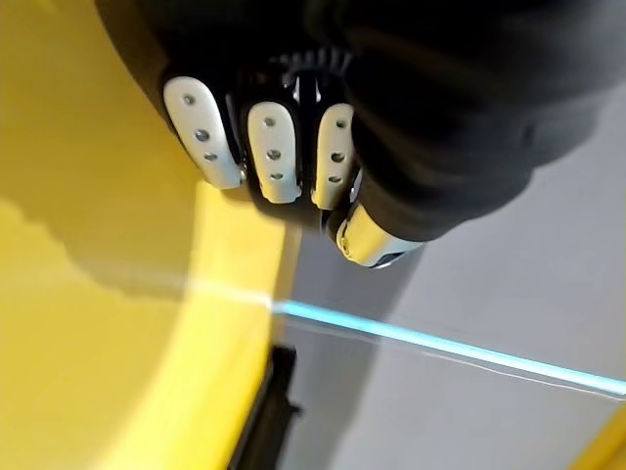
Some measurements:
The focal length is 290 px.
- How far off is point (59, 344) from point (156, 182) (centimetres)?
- around 6.4 cm
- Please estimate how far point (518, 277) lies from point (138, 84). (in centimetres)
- around 84.7 cm
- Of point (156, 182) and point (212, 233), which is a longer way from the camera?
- point (212, 233)
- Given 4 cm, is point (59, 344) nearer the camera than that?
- no
